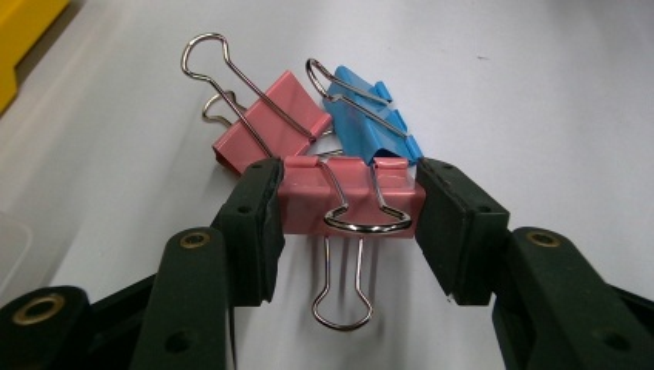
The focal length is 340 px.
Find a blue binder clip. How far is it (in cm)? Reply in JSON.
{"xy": [369, 124], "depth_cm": 12.1}
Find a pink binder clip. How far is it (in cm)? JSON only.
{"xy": [275, 130], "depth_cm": 12.7}
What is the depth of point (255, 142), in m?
0.123
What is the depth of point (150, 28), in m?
0.177
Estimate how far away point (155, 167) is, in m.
0.138
